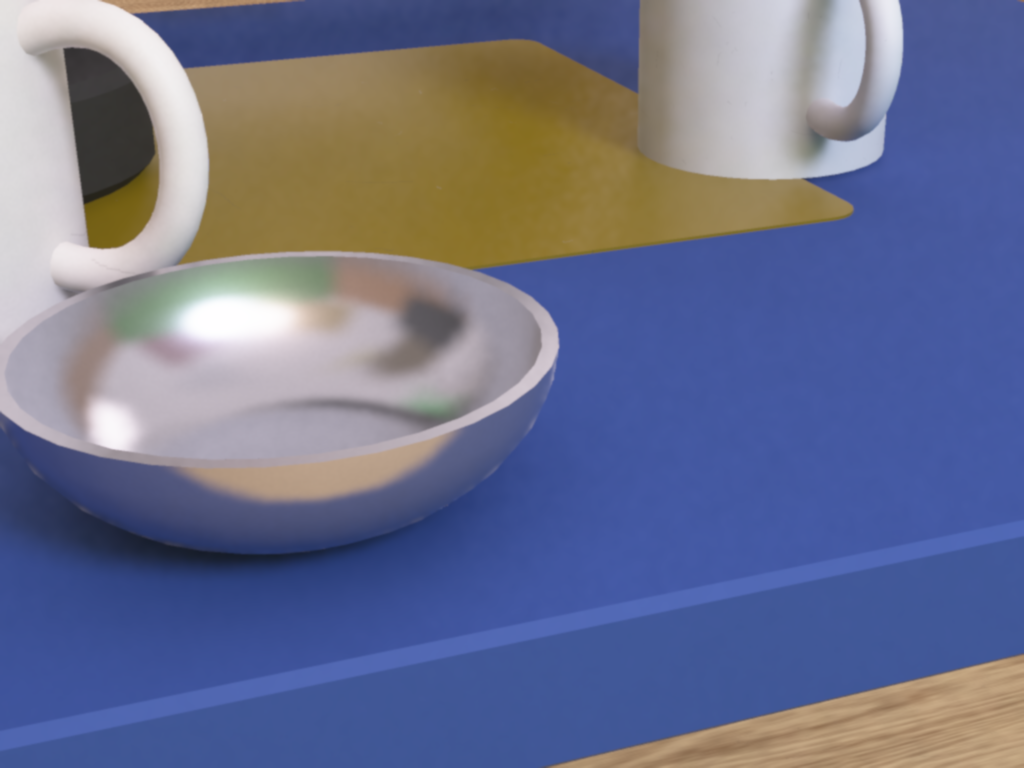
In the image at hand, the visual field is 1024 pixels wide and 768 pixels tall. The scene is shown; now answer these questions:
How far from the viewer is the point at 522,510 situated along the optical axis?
286mm

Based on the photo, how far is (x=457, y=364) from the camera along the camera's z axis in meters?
0.31

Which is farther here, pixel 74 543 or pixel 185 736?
pixel 74 543

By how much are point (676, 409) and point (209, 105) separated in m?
0.30

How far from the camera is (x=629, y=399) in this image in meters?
0.33

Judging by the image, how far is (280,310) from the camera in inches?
12.89

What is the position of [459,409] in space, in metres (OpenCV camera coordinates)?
(-0.010, 0.005, 0.306)

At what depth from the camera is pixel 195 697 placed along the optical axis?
235 millimetres

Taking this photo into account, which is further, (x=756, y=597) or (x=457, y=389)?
(x=457, y=389)

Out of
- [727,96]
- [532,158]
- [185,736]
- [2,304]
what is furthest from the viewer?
[532,158]

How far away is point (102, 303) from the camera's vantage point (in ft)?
1.01

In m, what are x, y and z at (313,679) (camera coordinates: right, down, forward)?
(-0.030, 0.045, 0.241)

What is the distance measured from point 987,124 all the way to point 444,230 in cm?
20.9

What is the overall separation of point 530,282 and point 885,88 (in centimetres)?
11.6

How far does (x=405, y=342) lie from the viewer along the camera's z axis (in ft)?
1.06

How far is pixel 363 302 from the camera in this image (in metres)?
0.33

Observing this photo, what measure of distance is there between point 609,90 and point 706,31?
0.12 meters
